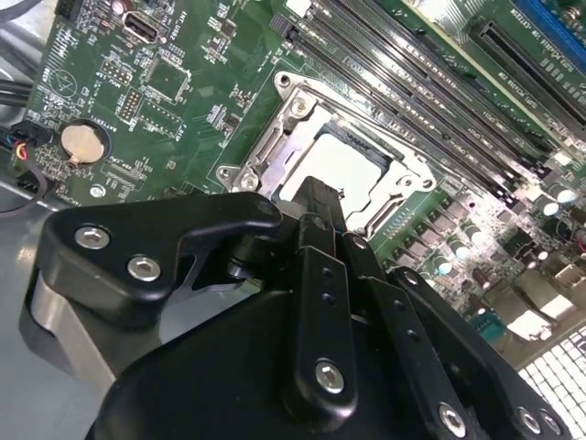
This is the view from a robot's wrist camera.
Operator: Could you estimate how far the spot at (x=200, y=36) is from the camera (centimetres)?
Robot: About 16.2 cm from the camera.
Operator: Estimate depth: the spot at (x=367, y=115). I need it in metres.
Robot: That's 0.180 m.
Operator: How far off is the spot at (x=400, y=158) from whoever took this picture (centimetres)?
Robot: The camera is 19.1 cm from the spot at (x=400, y=158).
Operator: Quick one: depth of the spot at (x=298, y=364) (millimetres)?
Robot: Close to 62 mm.
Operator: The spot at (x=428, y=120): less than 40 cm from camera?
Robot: Yep
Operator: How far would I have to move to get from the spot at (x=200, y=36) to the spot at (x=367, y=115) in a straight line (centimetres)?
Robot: Around 8.7 cm.
